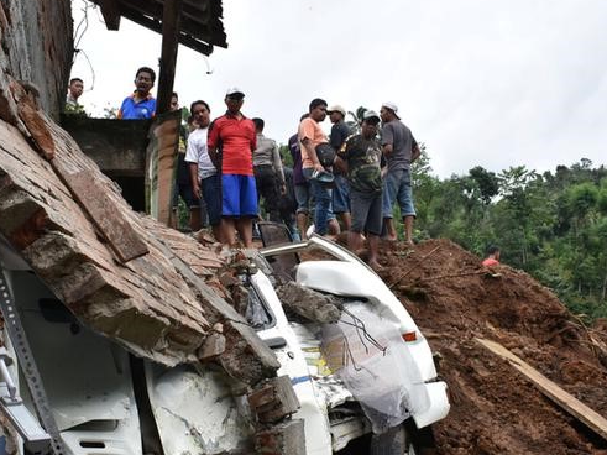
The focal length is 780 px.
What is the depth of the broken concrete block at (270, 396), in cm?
440.2
